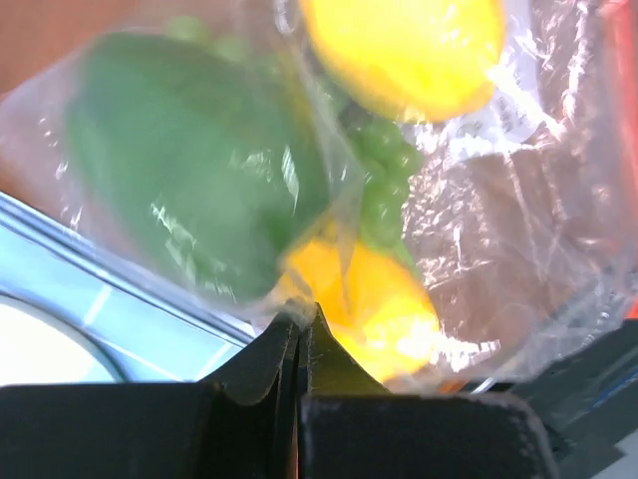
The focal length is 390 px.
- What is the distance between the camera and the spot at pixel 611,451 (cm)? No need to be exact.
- About 31 centimeters.
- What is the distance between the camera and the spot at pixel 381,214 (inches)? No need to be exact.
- That's 8 inches.
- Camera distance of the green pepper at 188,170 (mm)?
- That's 194 millimeters.
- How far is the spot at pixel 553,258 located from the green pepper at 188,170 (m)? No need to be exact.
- Best guess: 0.20 meters.
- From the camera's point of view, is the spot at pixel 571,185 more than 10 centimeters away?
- yes
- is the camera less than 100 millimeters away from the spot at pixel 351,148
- no
